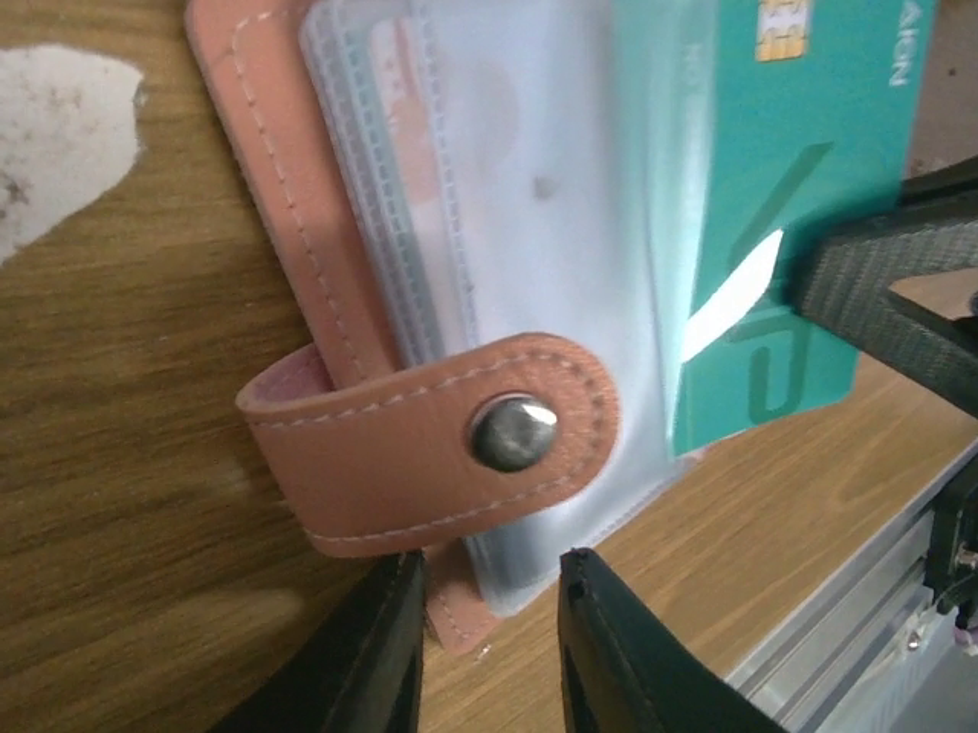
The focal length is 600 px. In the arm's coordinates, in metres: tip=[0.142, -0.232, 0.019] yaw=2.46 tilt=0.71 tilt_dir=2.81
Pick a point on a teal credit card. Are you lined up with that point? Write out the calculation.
Teal credit card: at (816, 75)
Going straight down, the gripper lands at: (486, 584)
Offset right in the picture ≈ 0.053 m
Offset up in the picture ≈ 0.079 m
Picture right, in the arm's axes = (cos(yaw), sin(yaw)) = (cos(2.46), sin(2.46)) = (-0.777, 0.630)
Picture up, in the arm's axes = (-sin(yaw), cos(yaw)) = (-0.630, -0.777)
Move = offset right · picture right + offset up · picture up = 0.053 · (-0.777, 0.630) + 0.079 · (-0.630, -0.777) = (-0.091, -0.028) m
New position = tip + move = (0.142, -0.232) + (-0.091, -0.028) = (0.051, -0.260) m
Distance to move = √((-0.091)² + (-0.028)²) = 0.095 m
Lined up (within 0.02 m)? 0.095 ≥ 0.02, so no
